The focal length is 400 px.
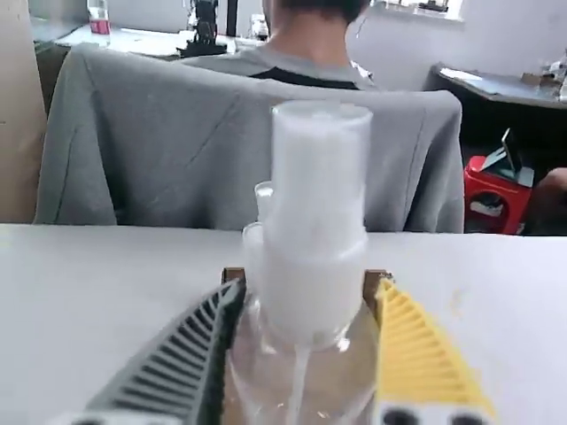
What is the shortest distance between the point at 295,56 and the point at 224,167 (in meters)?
0.178

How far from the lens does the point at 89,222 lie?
521 millimetres

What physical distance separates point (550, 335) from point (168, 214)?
463 millimetres

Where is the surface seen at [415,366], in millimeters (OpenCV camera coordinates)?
(29, 34, 90)

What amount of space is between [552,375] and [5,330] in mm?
488

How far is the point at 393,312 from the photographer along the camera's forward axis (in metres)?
0.110

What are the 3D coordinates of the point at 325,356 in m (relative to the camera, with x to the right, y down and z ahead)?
(0.011, 0.038, 0.106)

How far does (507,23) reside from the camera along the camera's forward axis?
2.245 meters

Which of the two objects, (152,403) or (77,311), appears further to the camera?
(77,311)

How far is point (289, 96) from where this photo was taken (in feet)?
1.526

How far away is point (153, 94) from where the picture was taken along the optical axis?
0.453 meters

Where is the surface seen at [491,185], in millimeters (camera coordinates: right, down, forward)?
(764, -105, 1487)

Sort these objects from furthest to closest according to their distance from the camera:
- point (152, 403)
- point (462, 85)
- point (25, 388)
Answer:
point (462, 85) → point (25, 388) → point (152, 403)

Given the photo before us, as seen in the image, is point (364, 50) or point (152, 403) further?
point (364, 50)

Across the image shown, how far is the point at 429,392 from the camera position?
3.22 inches

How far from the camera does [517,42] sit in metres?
2.291

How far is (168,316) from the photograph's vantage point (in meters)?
0.381

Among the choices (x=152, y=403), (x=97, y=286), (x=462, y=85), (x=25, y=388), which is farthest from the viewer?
(x=462, y=85)

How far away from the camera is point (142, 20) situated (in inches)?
91.64

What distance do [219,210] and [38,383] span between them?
0.927ft

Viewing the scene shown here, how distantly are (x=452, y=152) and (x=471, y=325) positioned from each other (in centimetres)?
23.1

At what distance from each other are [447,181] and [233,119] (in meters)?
0.307

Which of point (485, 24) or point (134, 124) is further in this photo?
point (485, 24)
